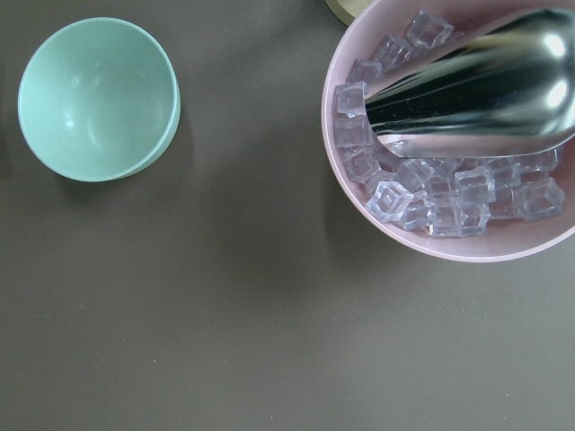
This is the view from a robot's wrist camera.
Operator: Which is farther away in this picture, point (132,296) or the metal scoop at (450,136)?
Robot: It would be point (132,296).
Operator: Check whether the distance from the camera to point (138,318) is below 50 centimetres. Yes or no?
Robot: Yes.
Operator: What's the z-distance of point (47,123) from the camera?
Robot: Approximately 35.3 centimetres.
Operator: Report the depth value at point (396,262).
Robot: The depth is 36.4 centimetres.
